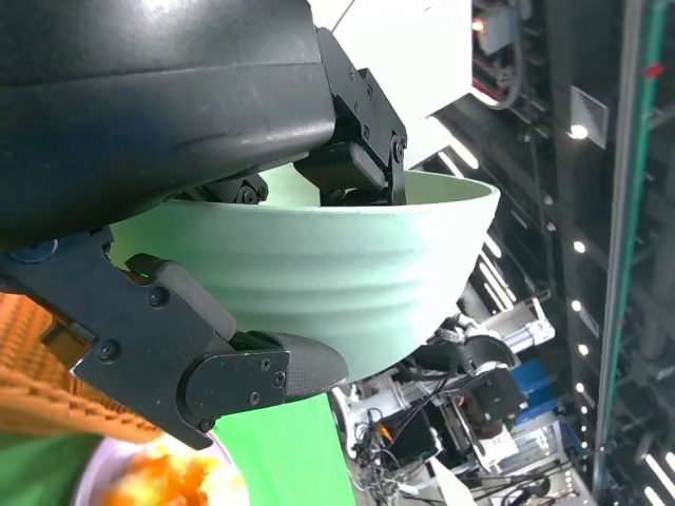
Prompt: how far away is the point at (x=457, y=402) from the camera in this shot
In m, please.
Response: 3.301 m

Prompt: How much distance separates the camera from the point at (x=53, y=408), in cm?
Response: 21.9 cm

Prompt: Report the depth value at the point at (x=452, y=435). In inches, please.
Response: 130.2 in

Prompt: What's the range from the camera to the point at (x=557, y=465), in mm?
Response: 5408 mm

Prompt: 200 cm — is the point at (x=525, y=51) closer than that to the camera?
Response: No

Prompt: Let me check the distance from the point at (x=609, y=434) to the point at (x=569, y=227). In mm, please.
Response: 3327 mm

